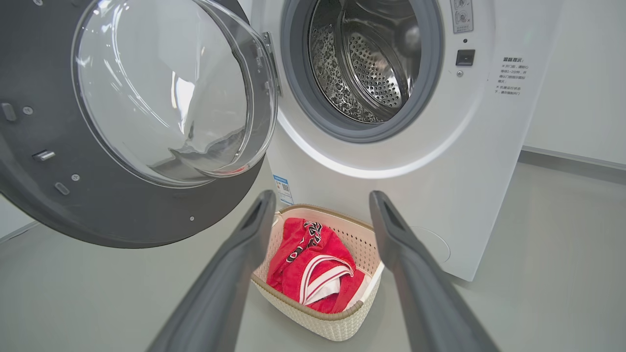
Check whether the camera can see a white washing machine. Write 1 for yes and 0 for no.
1
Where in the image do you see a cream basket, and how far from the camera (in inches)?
(332, 328), 17.8 in
